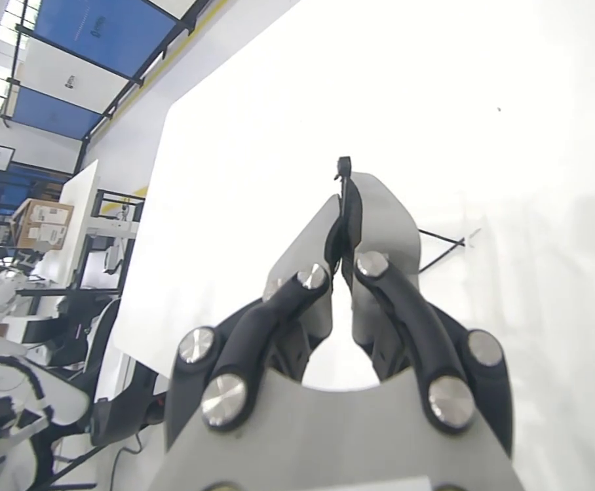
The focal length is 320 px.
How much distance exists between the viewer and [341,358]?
283 mm

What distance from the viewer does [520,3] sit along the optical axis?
179 mm

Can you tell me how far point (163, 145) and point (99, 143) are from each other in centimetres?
443.1

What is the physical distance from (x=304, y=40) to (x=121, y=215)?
9.046 ft

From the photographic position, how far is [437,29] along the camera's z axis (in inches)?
9.15

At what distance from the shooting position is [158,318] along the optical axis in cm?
61.0

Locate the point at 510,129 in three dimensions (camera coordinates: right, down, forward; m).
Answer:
(0.158, -0.085, 0.182)

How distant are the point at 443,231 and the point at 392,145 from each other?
10.0cm

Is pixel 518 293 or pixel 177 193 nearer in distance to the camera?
pixel 518 293

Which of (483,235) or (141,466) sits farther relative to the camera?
(141,466)

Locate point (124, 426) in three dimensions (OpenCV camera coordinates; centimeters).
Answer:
(-80.2, 84.9, 174.4)

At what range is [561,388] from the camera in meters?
0.158

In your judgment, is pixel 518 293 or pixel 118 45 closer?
pixel 518 293

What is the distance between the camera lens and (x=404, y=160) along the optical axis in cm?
25.0

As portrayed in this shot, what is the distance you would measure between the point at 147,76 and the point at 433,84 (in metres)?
4.086

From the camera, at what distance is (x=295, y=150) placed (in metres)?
0.376

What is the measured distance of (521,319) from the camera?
17.3 cm
